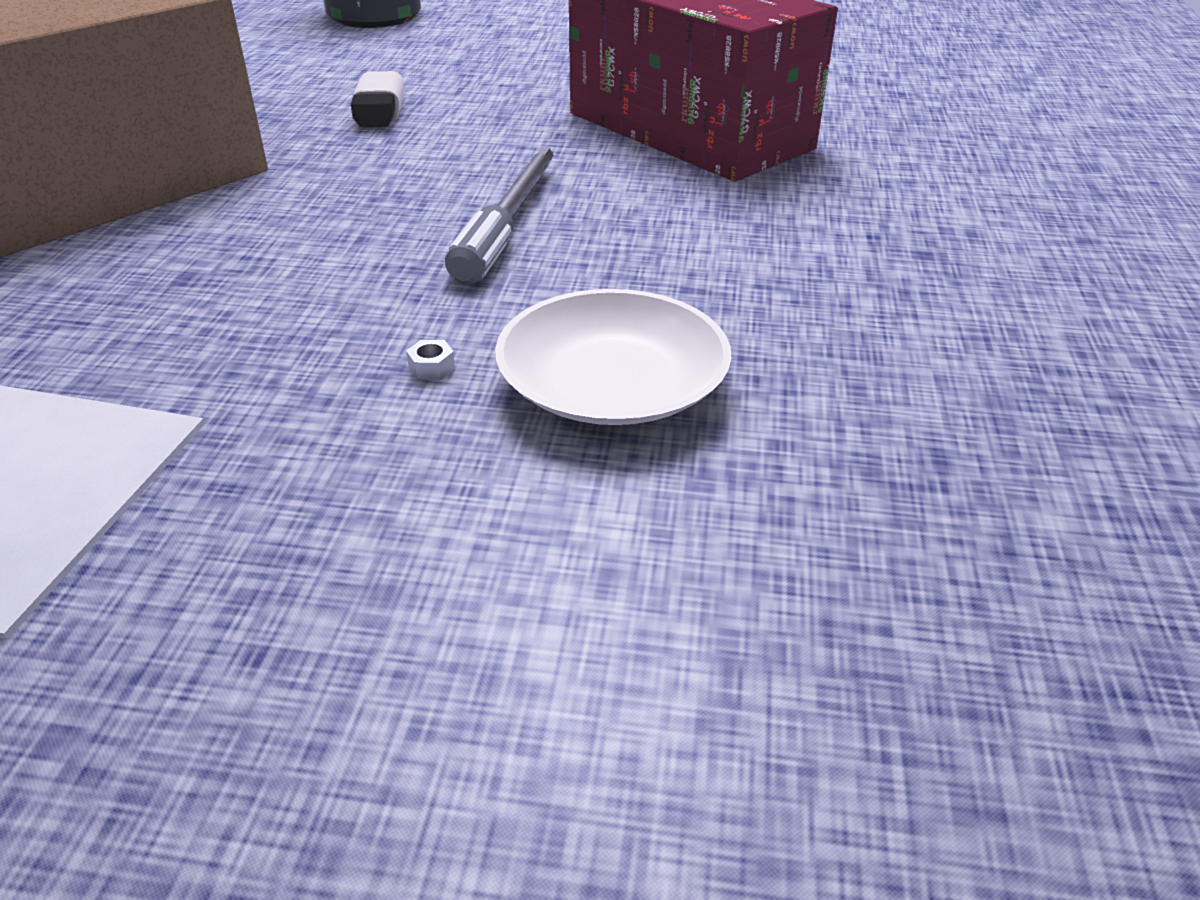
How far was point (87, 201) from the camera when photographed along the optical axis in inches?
18.54

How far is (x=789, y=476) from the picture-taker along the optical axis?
0.34 metres

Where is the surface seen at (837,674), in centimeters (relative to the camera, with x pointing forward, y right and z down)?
(26.9, 6.6, 6.3)

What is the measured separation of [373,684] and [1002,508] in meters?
0.21

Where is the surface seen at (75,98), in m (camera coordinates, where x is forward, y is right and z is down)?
(0.447, -0.243, -0.163)

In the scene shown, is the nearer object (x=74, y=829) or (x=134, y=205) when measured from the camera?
(x=74, y=829)

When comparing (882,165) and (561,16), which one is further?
(561,16)

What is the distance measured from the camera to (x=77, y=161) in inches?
18.09

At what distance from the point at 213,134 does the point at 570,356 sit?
0.840 feet

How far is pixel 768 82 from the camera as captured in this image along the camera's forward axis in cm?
50.5

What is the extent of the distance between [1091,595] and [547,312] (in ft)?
0.72

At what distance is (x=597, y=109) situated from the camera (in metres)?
0.58

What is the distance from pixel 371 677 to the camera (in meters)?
0.27

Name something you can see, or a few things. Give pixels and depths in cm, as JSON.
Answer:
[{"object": "screwdriver", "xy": [492, 226], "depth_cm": 44.4}, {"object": "box", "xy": [704, 76], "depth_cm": 51.0}]

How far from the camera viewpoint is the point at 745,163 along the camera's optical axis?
524 mm

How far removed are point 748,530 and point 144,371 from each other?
24.5 cm

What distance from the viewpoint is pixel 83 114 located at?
17.80 inches

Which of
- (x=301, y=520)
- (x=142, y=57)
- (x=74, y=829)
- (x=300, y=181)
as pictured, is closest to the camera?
(x=74, y=829)
